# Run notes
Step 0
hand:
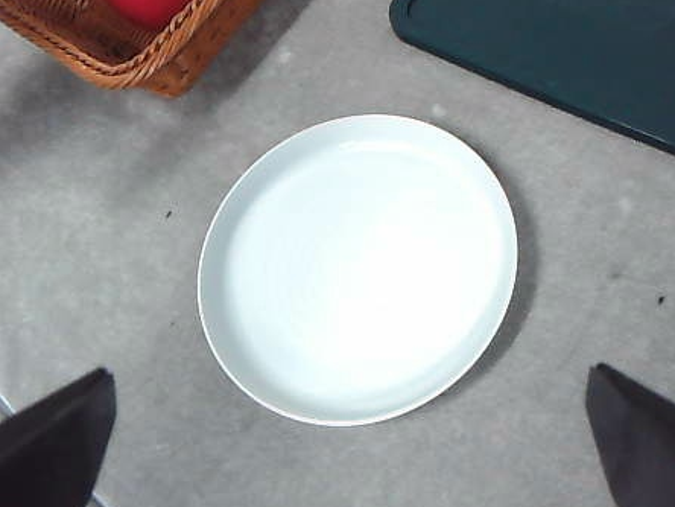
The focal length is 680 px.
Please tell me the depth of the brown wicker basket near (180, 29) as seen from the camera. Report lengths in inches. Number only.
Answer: 17.2
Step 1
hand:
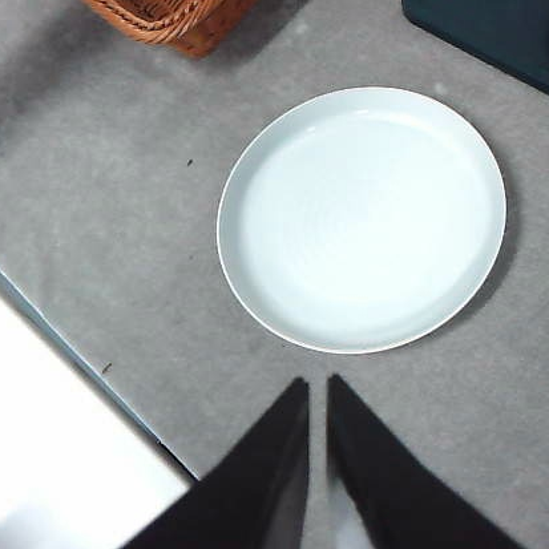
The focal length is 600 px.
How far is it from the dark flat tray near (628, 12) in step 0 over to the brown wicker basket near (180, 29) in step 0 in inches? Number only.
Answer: 10.9
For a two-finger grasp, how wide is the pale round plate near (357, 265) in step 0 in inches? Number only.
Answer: 7.3
